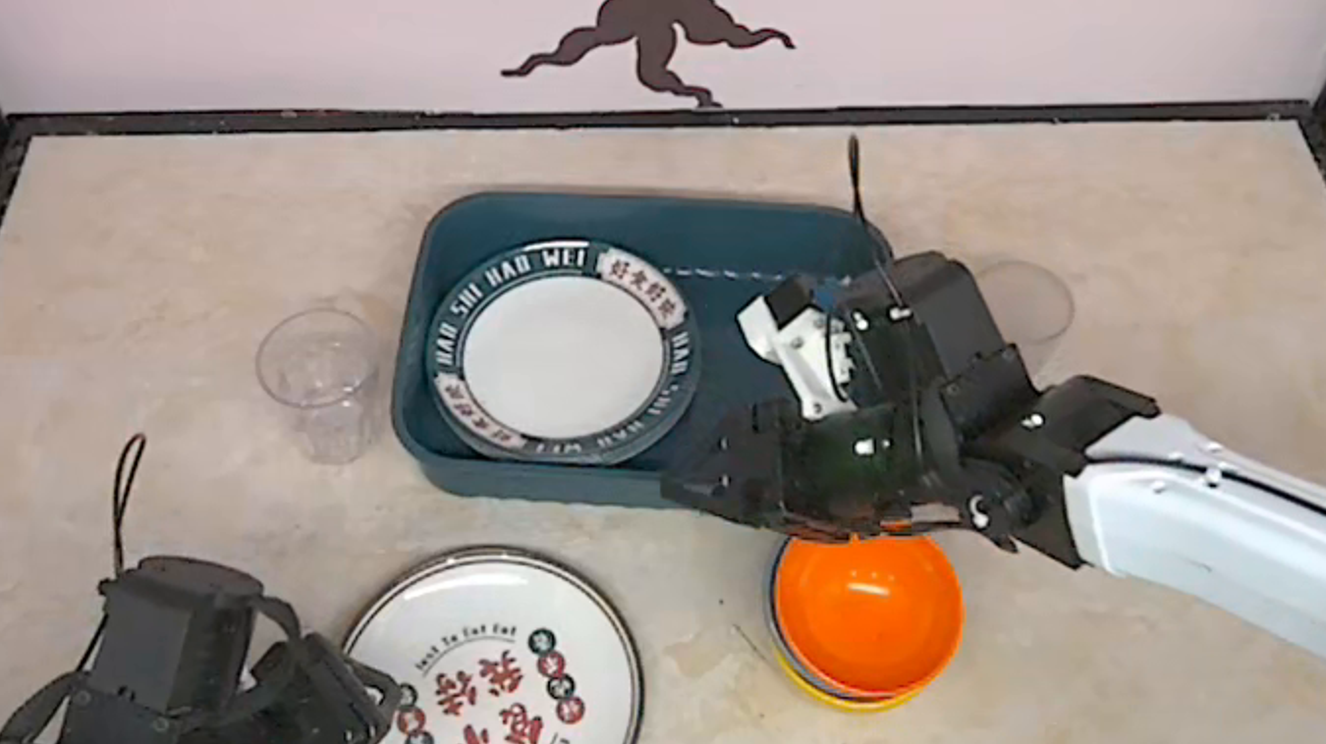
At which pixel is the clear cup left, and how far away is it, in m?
(321, 360), 1.047 m
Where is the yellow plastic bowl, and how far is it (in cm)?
(839, 701), 84.9 cm
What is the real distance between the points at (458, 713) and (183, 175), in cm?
54.1
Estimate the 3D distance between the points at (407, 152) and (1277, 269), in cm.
72.1
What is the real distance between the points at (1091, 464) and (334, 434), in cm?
55.6
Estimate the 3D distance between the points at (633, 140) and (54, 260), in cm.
49.2
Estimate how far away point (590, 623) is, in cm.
92.8
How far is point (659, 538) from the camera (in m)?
0.986
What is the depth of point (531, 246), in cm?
110.4
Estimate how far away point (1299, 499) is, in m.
0.559
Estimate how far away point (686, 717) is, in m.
0.909
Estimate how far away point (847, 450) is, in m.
0.757
